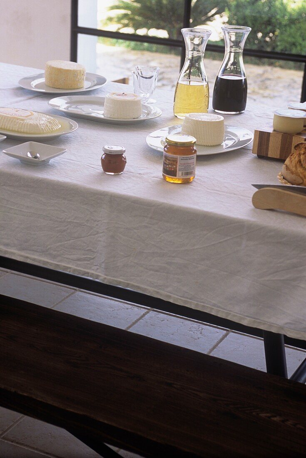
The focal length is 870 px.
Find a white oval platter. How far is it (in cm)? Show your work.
Location: (97, 110)
Endpoints: (48, 102), (159, 115)
Apparent size = √((159 − 48)² + (115 − 102)²) = 112 px
Physical size ≈ 33.0 cm
Distance from the camera = focal length × physical size ÷ apparent size = 870 × 33.0 ÷ 112 = 256.3 cm
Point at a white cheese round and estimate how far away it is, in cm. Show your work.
Location: (205, 128)
Endpoints: (183, 121), (223, 134)
Apparent size = √((223 − 183)² + (134 − 121)²) = 42 px
Physical size ≈ 11.0 cm
Distance from the camera = focal length × physical size ÷ apparent size = 870 × 11.0 ÷ 42 = 227.9 cm
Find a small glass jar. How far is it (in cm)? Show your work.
Location: (179, 158)
Endpoints: (178, 182), (180, 133)
Apparent size = √((180 − 178)² + (182 − 133)²) = 49 px
Physical size ≈ 11.4 cm
Distance from the camera = focal length × physical size ÷ apparent size = 870 × 11.4 ÷ 49 = 202.4 cm
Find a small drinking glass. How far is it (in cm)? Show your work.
Location: (145, 82)
Endpoints: (145, 65), (145, 103)
Apparent size = 103 − 65 = 38 px
Physical size ≈ 11.6 cm
Distance from the camera = focal length × physical size ÷ apparent size = 870 × 11.6 ÷ 38 = 265.6 cm
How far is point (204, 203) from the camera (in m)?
1.98
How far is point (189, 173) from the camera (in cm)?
206.4
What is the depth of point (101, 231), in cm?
204.8
